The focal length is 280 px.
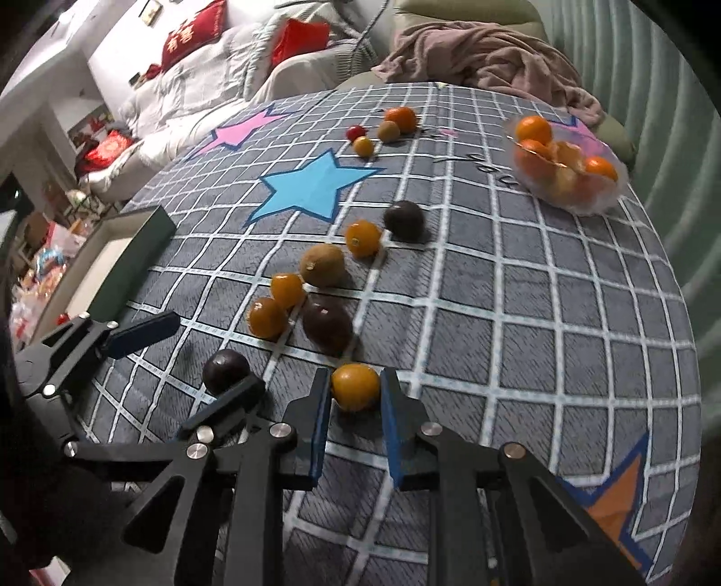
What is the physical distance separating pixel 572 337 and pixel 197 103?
2158mm

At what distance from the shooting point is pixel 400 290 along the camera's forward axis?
0.513 feet

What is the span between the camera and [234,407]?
11.4 centimetres

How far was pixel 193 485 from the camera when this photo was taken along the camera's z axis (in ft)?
0.161

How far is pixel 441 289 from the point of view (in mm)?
152

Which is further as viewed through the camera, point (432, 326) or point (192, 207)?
point (192, 207)

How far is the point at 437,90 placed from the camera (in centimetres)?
36.3

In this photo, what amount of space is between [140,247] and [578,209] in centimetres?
39.6

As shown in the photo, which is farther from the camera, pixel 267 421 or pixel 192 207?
pixel 192 207

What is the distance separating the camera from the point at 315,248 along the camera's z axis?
155 mm

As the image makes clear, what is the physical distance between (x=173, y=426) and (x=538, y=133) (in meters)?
0.356

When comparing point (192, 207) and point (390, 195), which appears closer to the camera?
point (390, 195)

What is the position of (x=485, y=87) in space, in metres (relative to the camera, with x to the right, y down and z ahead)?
(0.375, -0.626, 0.532)

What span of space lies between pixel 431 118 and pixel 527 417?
352 millimetres

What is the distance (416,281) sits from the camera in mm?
158

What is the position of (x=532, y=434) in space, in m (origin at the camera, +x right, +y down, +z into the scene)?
(0.085, 0.060, 0.101)

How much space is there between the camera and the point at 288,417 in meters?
0.086

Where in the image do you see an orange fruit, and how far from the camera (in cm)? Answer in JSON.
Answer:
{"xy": [356, 386], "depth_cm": 10.9}

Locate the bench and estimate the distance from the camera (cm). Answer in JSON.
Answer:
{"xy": [518, 325], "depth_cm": 13.2}
